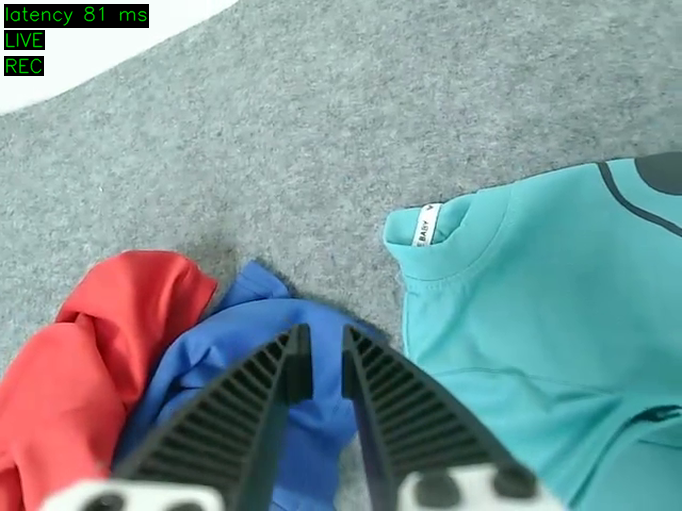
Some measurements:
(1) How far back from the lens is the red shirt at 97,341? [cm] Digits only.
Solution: 26.7
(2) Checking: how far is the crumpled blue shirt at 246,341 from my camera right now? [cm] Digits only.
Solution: 27.3
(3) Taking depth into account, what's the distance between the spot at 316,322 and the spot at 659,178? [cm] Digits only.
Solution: 20.2
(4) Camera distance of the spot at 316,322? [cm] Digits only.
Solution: 28.5
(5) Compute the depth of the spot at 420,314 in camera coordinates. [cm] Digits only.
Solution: 25.4
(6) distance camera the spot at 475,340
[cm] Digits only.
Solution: 25.6
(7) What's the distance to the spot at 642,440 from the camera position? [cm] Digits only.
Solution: 22.7
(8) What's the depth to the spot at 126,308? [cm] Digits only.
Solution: 26.0
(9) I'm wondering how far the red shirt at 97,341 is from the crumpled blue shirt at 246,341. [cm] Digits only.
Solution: 8.1
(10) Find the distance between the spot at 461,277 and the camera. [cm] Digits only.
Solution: 25.4
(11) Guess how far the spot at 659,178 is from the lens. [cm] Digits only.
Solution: 25.6
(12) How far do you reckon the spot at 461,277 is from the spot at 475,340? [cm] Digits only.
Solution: 3.5
